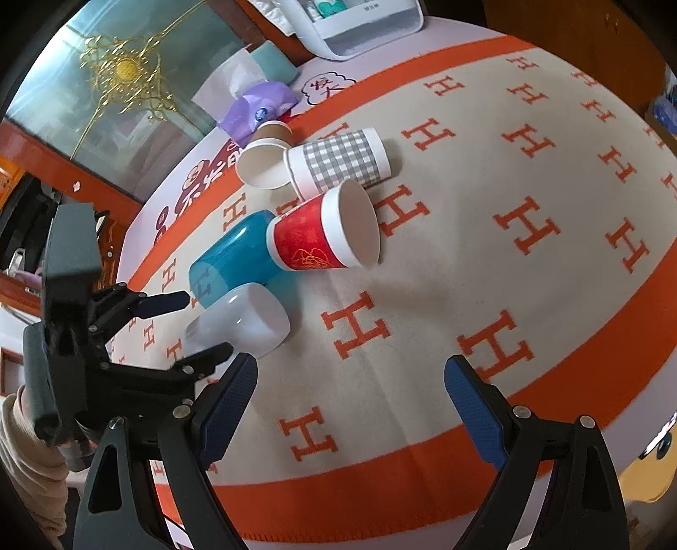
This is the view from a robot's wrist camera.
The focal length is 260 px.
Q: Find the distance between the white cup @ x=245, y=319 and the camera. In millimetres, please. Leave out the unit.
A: 194
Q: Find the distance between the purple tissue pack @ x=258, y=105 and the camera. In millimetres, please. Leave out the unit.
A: 344
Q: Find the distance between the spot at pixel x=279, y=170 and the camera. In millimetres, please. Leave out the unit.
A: 288
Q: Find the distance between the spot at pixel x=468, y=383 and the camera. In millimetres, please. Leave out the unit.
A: 91
